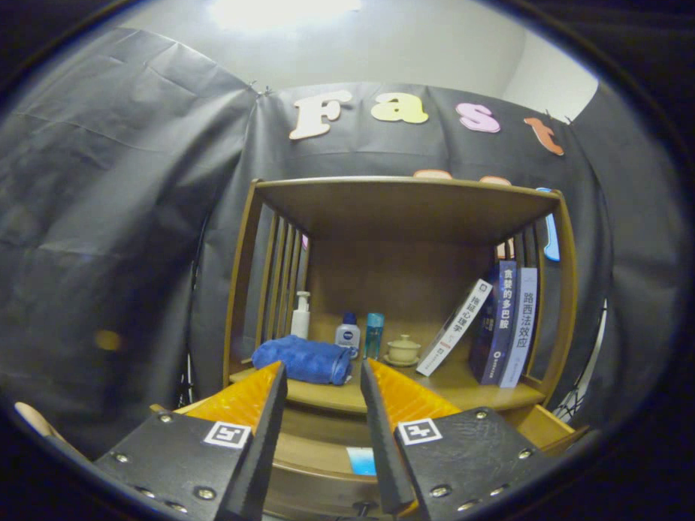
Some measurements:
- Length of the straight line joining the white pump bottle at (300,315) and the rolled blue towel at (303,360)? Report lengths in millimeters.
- 207 mm
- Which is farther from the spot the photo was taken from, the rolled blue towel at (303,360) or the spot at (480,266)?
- the spot at (480,266)
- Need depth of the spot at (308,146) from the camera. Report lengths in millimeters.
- 858 mm
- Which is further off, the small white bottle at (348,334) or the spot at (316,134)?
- the spot at (316,134)
